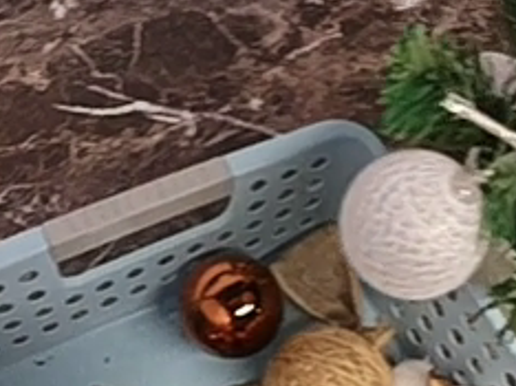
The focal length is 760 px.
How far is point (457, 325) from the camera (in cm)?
30.9
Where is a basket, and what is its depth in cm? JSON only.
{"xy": [16, 336], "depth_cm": 29.6}
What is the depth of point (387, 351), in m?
0.36
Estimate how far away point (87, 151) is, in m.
0.39
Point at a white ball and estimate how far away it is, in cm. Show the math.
Position in the image: (413, 208)
Endpoints: (413, 151), (413, 298)
Size in pixels = 298 - 151 = 147 px
Actual size ≈ 4.8 cm
Distance = focal length · actual size / size in pixels = 760 · 4.8 / 147 = 24.8 cm
